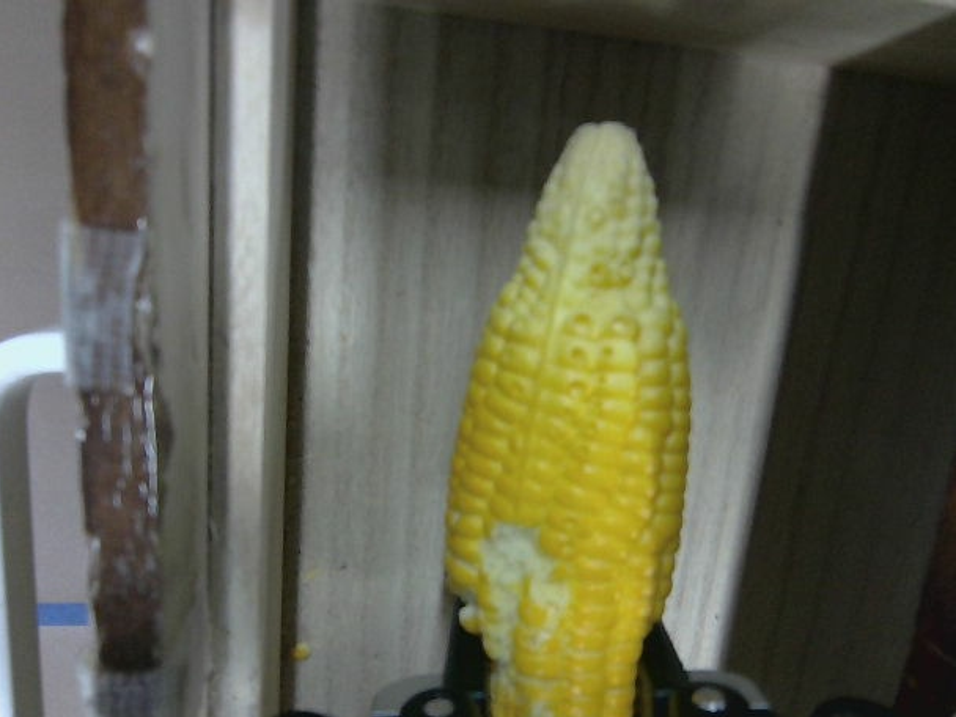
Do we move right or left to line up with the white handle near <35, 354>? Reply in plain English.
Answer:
Pretty sure it's left.
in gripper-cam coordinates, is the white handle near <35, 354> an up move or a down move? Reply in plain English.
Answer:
Move up in the image.
